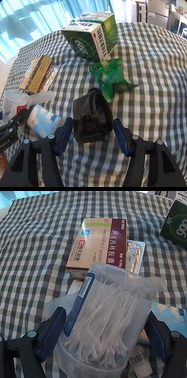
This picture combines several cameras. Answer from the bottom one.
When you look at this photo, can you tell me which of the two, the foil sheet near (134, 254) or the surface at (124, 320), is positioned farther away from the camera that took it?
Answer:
The foil sheet near (134, 254) lies farther out.
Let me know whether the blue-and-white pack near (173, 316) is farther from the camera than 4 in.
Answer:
yes
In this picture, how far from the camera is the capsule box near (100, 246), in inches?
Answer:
It's about 6.3 in away.
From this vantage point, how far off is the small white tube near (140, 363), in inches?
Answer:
Close to 4.6 in.
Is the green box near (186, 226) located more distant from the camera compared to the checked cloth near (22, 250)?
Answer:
no
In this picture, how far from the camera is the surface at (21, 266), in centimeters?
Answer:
The surface at (21, 266) sits about 19.8 cm away.
